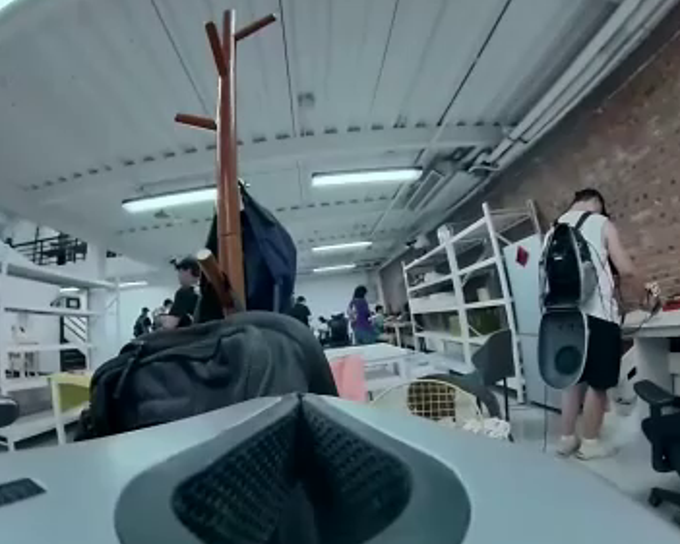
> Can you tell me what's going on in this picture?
It shows a busy workshop-like room with a brick wall, white shelving, a wooden coat stand and several people, seen from behind a grey device in the foreground.
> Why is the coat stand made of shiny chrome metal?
It isn't; it looks like brown wood.
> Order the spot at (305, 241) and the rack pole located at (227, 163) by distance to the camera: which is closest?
the rack pole located at (227, 163)
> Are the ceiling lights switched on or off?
The long ceiling lights are switched on.
